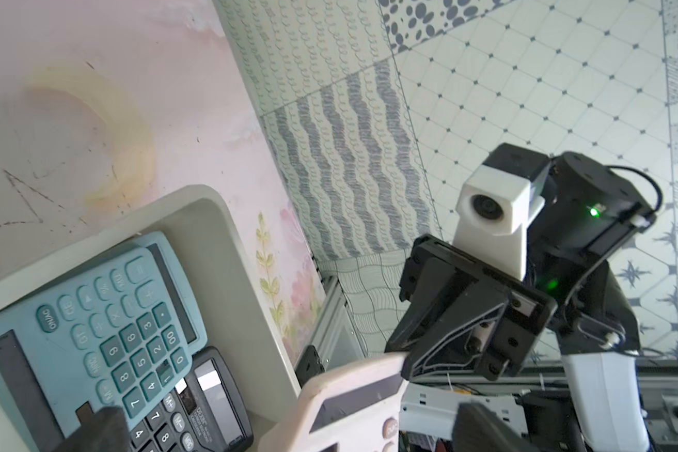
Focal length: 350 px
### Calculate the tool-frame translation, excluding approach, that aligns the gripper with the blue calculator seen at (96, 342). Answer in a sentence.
The sideways and vertical offset from the gripper's axis to the blue calculator seen at (96, 342) is 0.143 m left and 0.098 m down.

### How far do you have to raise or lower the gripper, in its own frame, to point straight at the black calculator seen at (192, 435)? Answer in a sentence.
The gripper's vertical error to the black calculator seen at (192, 435), expressed in its own frame, is 0.228 m down.

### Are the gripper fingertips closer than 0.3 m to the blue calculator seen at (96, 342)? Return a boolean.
True

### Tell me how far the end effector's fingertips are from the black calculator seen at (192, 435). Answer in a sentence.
The straight-line distance between the gripper tips and the black calculator seen at (192, 435) is 0.290 m.

